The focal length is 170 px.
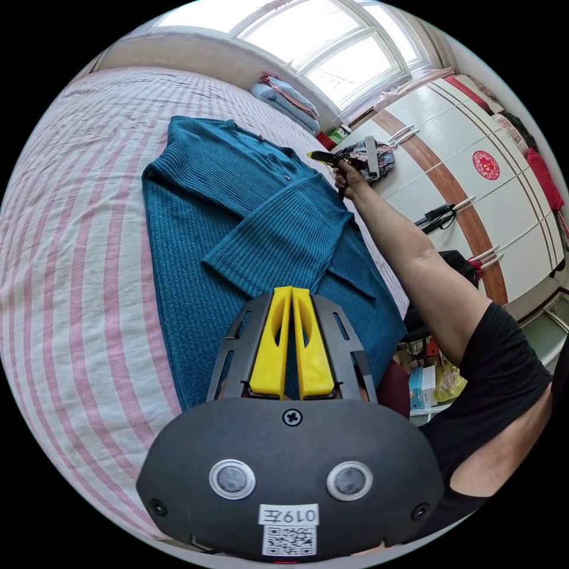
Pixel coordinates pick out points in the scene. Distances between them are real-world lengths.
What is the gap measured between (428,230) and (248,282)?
232.1 centimetres

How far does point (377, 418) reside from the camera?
0.043m

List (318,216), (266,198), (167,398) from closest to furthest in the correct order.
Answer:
(167,398)
(266,198)
(318,216)

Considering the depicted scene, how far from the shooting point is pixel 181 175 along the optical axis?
19.5 cm

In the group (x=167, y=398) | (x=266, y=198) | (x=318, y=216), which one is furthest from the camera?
(x=318, y=216)

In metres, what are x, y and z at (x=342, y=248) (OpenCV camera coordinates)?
(0.168, -0.124, 0.473)

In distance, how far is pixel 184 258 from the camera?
0.173 meters

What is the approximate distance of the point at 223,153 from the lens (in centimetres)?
28.9

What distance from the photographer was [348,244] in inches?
20.28

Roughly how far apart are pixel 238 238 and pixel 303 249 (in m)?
0.136

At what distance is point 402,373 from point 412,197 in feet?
7.364

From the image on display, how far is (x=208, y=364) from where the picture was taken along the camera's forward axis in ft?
0.481

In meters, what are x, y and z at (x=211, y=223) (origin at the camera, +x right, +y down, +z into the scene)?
(-0.111, -0.098, 0.220)

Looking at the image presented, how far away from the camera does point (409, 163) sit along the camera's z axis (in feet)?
4.863

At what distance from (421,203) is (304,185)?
6.931 ft

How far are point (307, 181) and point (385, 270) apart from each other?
55.8 centimetres

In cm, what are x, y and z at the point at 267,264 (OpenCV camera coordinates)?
(-2.9, -3.9, 25.2)

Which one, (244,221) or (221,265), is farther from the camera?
(244,221)

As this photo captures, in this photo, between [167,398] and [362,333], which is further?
[362,333]

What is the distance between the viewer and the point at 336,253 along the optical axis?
42.7 cm

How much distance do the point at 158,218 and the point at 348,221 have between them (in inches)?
23.75

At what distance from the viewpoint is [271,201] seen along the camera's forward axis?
306mm

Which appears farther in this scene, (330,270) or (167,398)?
(330,270)
